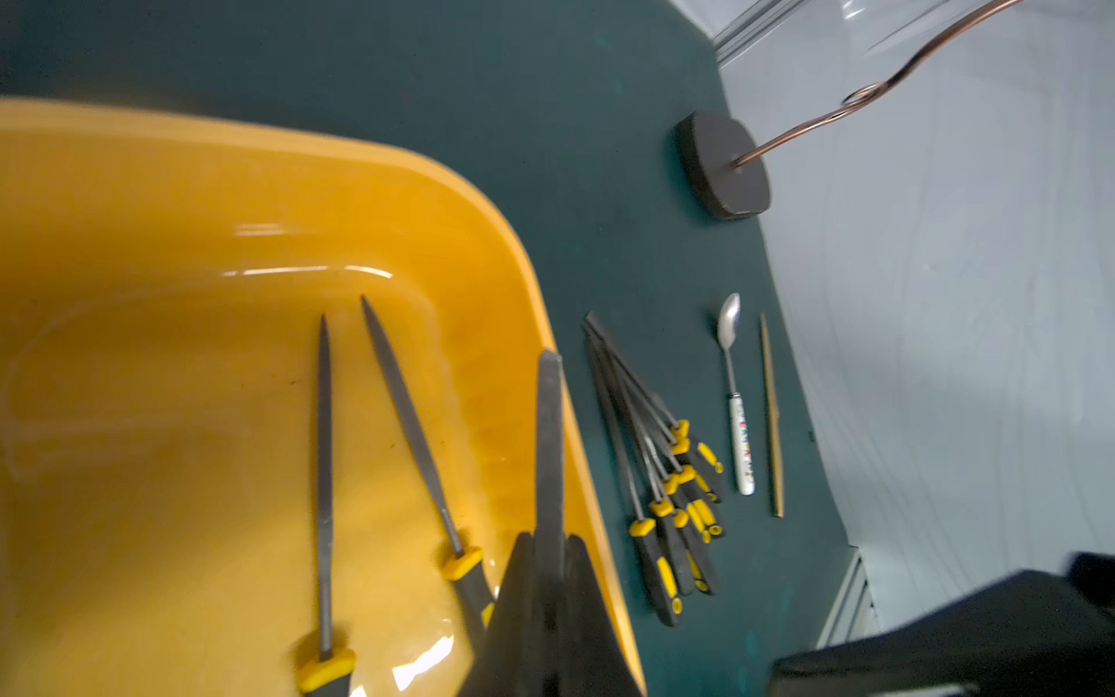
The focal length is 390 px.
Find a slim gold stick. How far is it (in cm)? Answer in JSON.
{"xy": [768, 361], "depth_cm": 45.5}
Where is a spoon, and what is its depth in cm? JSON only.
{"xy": [729, 311], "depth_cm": 38.5}
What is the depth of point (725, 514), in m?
0.333
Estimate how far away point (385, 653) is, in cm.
14.7
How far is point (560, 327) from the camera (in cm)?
25.0
